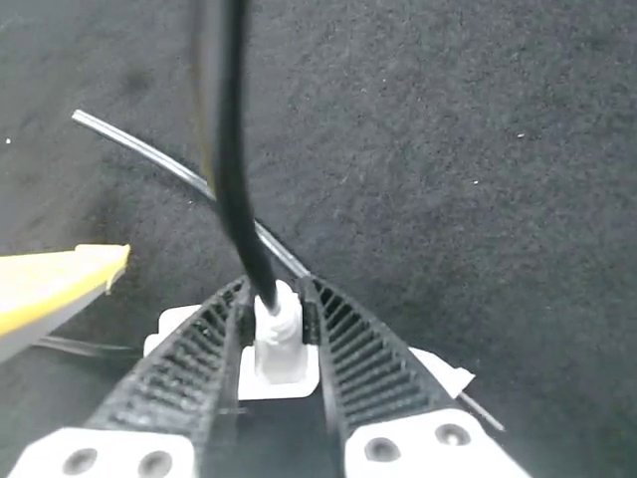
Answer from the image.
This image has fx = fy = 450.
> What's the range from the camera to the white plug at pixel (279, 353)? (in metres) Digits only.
0.122
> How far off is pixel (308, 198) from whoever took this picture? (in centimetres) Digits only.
16.8
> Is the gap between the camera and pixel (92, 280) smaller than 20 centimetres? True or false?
True.
